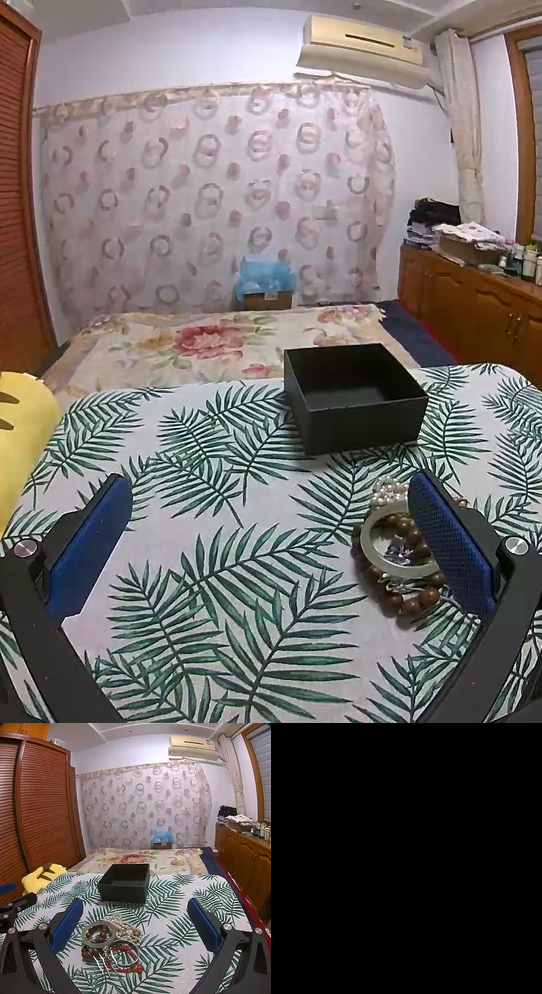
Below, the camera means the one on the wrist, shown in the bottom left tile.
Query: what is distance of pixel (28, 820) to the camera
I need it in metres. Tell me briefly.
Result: The estimated depth of pixel (28, 820) from the camera is 0.720 metres.
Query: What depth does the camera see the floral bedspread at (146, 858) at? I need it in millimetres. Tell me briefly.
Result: Measured from the camera, the floral bedspread at (146, 858) is 1345 millimetres away.
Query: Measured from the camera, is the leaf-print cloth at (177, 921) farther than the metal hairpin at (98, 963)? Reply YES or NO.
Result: YES.
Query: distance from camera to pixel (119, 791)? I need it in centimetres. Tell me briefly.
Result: Pixel (119, 791) sits 201.7 centimetres from the camera.
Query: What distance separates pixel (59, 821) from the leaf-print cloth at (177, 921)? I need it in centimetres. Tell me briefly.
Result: The leaf-print cloth at (177, 921) lies at a distance from pixel (59, 821) of about 133.7 centimetres.
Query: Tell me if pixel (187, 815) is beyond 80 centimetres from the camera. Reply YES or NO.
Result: YES.
